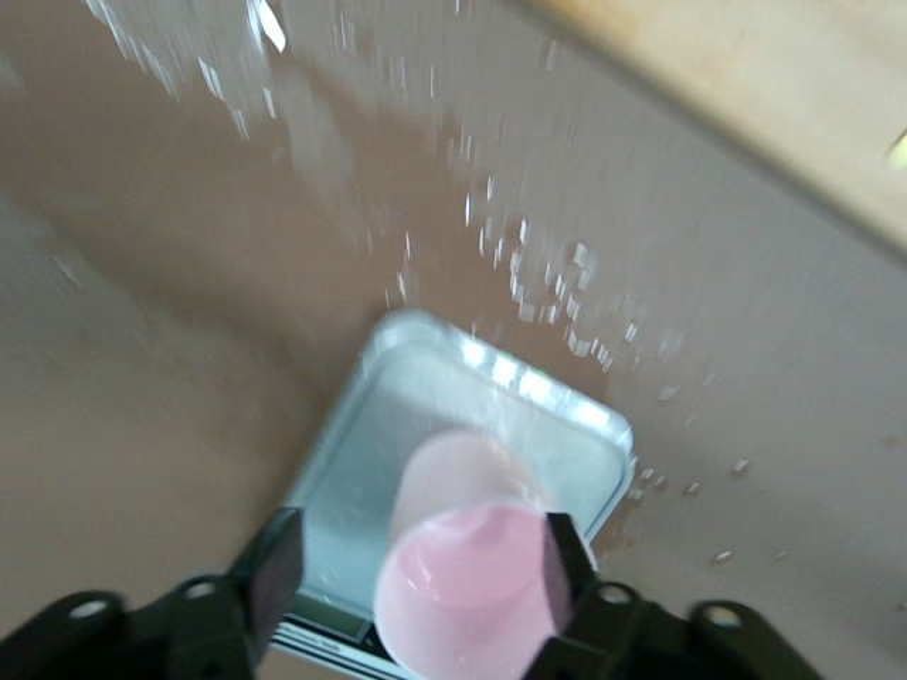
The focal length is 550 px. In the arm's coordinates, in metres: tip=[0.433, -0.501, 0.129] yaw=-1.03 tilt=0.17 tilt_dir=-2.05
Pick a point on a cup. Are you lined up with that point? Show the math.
Cup: at (464, 602)
Where the gripper would land: (422, 529)
Error right in the picture: about 0.015 m
Error up in the picture: about -0.050 m
Picture right, in the arm's axes = (cos(yaw), sin(yaw)) = (cos(-1.03), sin(-1.03)) = (0.515, -0.857)
Picture up, in the arm's axes = (-sin(yaw), cos(yaw)) = (0.857, 0.515)
Move = error right * picture right + error up * picture up = 0.015 * (0.515, -0.857) + (-0.050) * (0.857, 0.515) = (-0.035, -0.039) m
New position = tip + move = (0.433, -0.501) + (-0.035, -0.039) = (0.398, -0.540) m
Length of the move = sqrt((-0.035)^2 + (-0.039)^2) = 0.052 m
Lined up (within 0.02 m)? 0.052 >= 0.02, so no
